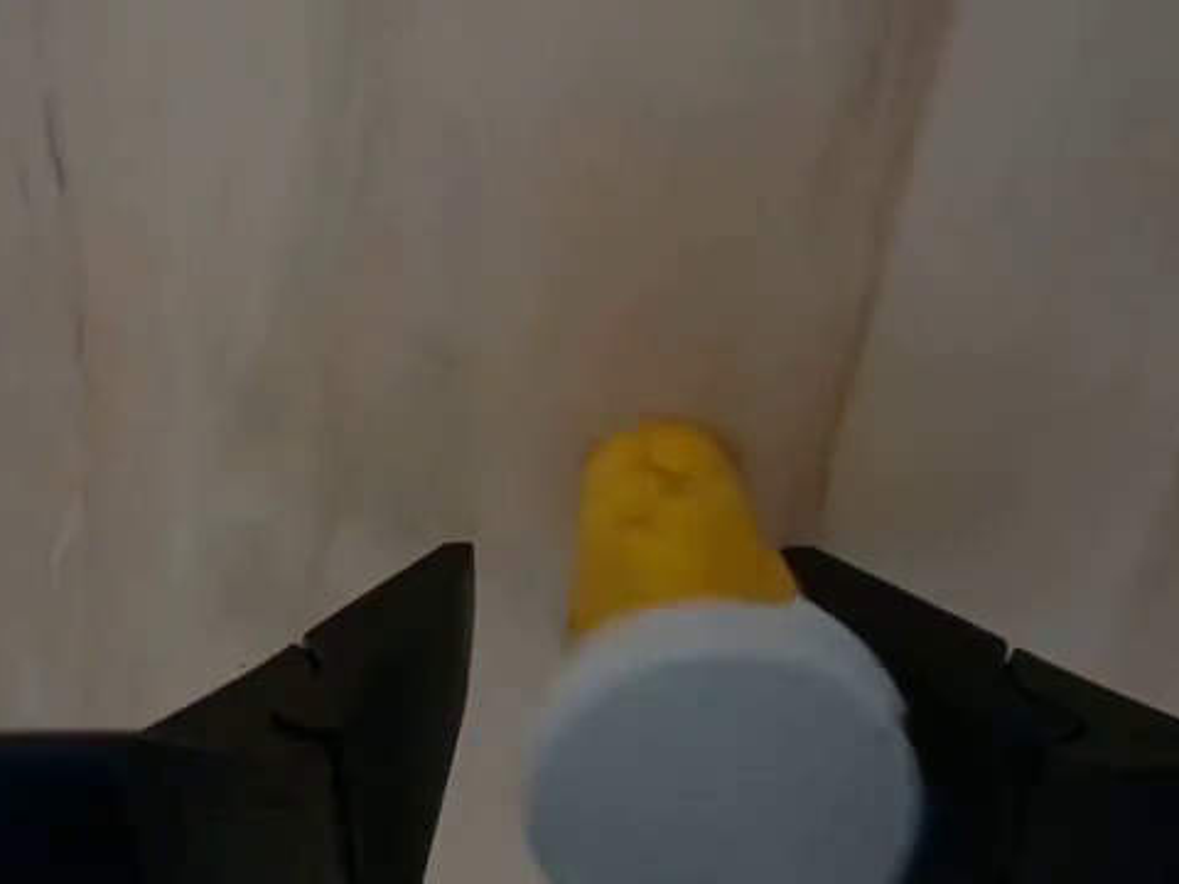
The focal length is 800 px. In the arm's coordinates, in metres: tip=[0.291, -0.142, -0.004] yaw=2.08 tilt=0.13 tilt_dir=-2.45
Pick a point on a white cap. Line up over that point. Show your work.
White cap: at (720, 747)
Spot straight below the gripper: (639, 588)
Gap right in the image ≈ 0.002 m
Gap up in the image ≈ 0.012 m (measured parallel to the ground, though from here the point appears below the landing spot)
Image right, in the arm's axes = (cos(yaw), sin(yaw)) = (cos(2.08), sin(2.08)) = (-0.487, 0.873)
Image up, in the arm's axes = (-sin(yaw), cos(yaw)) = (-0.873, -0.487)
Move = gap right · image right + gap up · image up = 0.002 · (-0.487, 0.873) + 0.012 · (-0.873, -0.487) = (-0.011, -0.004) m
Target = tip + move = (0.291, -0.142) + (-0.011, -0.004) = (0.280, -0.146) m
Length of the move = √((-0.011)² + (-0.004)²) = 0.012 m
Already lined up (within 0.02 m)? 0.012 < 0.02, so yes
